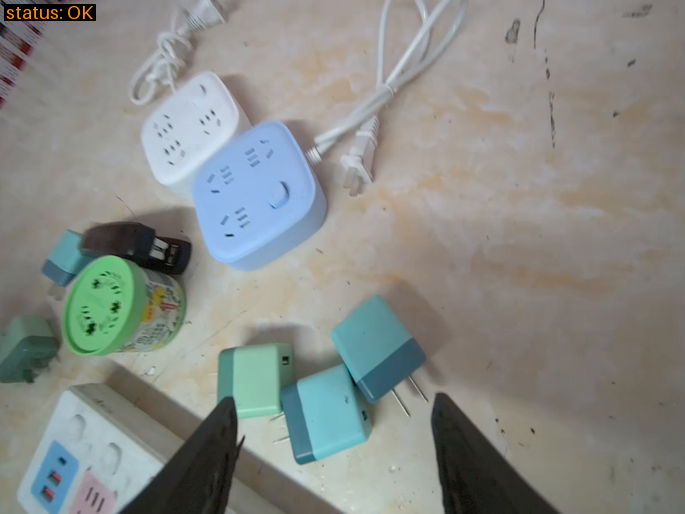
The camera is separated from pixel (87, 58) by 408 mm.
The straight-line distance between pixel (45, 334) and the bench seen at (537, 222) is 425 mm.
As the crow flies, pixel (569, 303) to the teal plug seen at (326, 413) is 152 mm.
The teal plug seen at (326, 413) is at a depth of 164 mm.
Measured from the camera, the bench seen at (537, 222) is 188 mm away.
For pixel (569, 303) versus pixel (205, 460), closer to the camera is pixel (205, 460).
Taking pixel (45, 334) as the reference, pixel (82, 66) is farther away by 142 mm.
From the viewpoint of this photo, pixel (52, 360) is 266 mm away.
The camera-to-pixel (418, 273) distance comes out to 199 mm.
